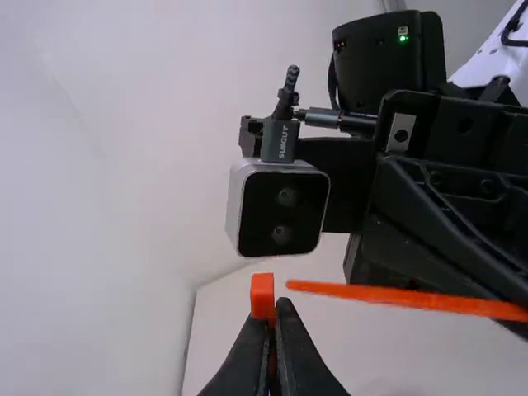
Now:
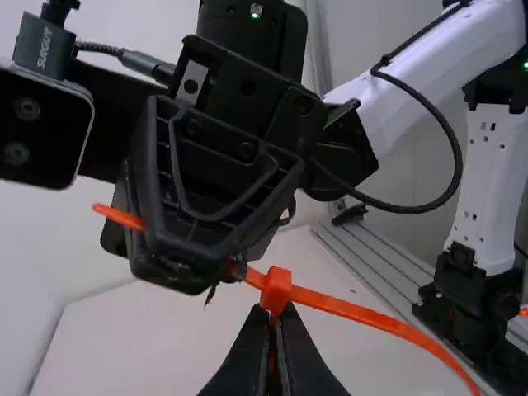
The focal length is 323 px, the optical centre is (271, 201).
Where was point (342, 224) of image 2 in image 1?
hidden
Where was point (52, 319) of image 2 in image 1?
[191, 302]
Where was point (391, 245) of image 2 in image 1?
hidden
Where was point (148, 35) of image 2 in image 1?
[232, 45]
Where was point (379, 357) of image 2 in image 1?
hidden
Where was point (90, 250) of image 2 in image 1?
[210, 243]
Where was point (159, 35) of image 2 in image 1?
[241, 43]
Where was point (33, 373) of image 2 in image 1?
[187, 343]
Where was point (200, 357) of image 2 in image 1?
[322, 326]
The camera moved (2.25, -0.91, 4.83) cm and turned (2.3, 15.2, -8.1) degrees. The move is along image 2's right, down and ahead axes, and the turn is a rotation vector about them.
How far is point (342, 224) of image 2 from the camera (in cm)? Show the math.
In image 1: hidden, so can't triangulate
Depth ≈ 86.6 cm
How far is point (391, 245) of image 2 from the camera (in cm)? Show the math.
In image 1: hidden, so can't triangulate
Depth ≈ 73.7 cm
